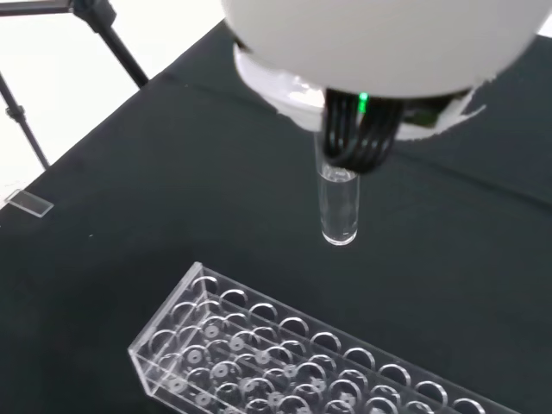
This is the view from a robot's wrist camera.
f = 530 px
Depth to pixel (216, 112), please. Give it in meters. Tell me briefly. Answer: The distance between the lens and pixel (216, 112) is 0.623 meters.
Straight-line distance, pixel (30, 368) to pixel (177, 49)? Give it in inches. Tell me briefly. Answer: The 3D distance between pixel (30, 368) and pixel (177, 49) comes to 58.6 inches.
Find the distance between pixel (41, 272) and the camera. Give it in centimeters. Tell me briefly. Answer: From the lens, pixel (41, 272) is about 46.9 centimeters away.
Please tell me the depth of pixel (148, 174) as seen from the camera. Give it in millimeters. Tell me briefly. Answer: Pixel (148, 174) is at a depth of 552 millimeters.
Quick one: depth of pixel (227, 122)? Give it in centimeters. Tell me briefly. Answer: Pixel (227, 122) is at a depth of 61.2 centimeters.
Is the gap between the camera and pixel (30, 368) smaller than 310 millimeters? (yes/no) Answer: no
